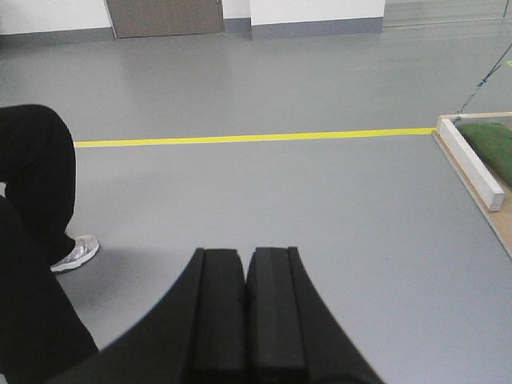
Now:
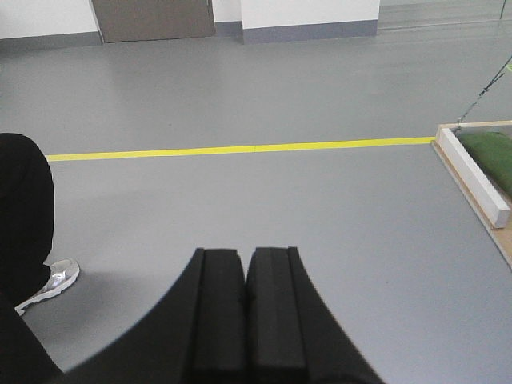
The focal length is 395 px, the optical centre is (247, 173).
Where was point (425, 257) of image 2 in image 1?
[423, 236]
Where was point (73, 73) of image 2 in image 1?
[86, 66]
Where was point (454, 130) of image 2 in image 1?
[453, 120]
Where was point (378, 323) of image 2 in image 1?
[377, 294]
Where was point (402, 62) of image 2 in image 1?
[406, 58]
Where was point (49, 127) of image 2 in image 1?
[65, 117]
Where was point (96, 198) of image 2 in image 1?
[112, 182]
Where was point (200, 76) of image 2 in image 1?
[209, 70]
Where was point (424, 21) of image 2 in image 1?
[428, 18]
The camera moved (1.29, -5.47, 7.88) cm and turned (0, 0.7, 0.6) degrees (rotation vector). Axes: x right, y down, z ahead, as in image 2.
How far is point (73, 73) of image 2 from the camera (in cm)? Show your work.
Match in image 1: (86, 66)
Lens distortion: small
Corrected for the turn = (86, 66) rotated by (0, -0.7, -0.6) degrees = (79, 67)
Parallax in x = 79 - 73 = 6 px, too small to triangulate
Depth ≈ 273.7 cm
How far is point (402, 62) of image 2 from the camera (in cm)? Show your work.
Match in image 1: (406, 58)
Lens distortion: small
Corrected for the turn = (406, 58) rotated by (0, -0.7, -0.6) degrees = (399, 57)
Parallax in y = 57 - 62 = -5 px, too small to triangulate
Depth ≈ 237.5 cm
